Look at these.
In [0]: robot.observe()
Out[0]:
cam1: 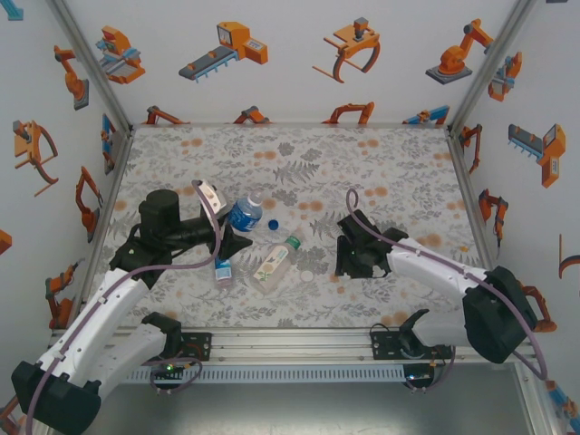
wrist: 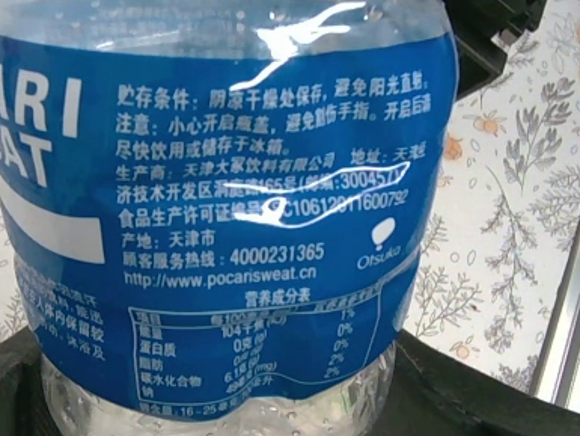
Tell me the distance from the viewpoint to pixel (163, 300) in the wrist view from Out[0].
The camera is 6.4cm from pixel (163, 300) in the wrist view from Out[0].
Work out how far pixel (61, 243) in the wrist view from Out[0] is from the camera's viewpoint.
Depth: 6.3cm.
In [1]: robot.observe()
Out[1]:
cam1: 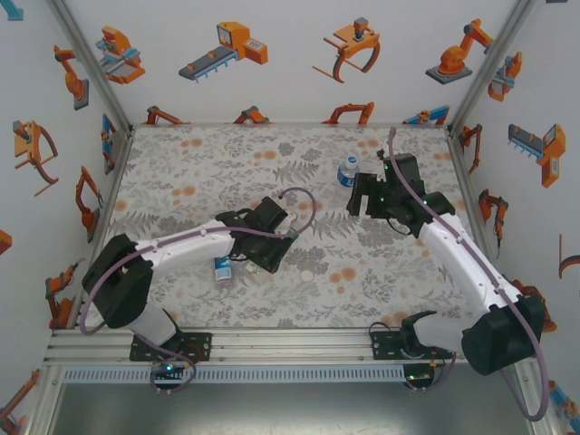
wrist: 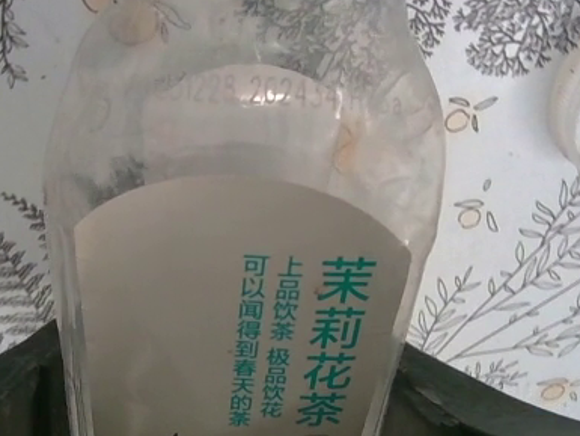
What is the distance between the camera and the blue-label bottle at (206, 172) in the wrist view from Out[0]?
Estimated at 5.9cm.
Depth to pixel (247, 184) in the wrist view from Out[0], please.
About 6.0cm from the camera.
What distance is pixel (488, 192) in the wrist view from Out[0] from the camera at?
Estimated at 43.0cm.
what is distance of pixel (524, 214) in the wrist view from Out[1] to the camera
16.3cm or so.
